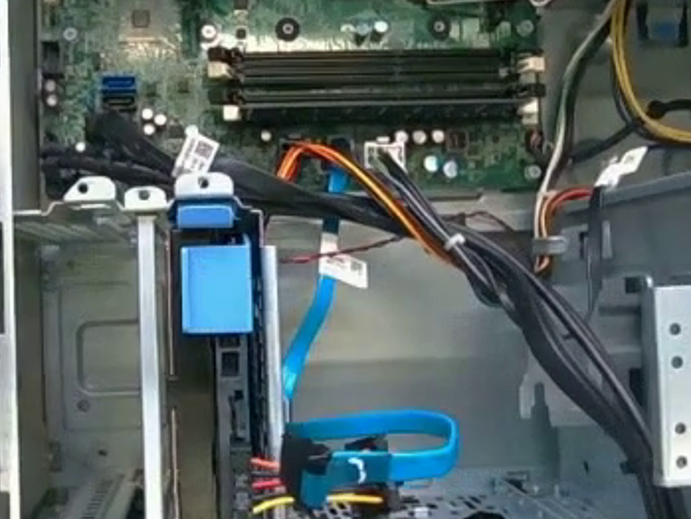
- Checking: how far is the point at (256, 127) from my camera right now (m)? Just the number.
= 0.374
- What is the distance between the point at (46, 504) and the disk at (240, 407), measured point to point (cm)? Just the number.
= 16.4
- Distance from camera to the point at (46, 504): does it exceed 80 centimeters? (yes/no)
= no
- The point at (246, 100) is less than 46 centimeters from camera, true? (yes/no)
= yes
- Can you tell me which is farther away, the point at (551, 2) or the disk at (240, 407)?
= point at (551, 2)
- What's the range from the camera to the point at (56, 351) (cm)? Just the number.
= 36.9
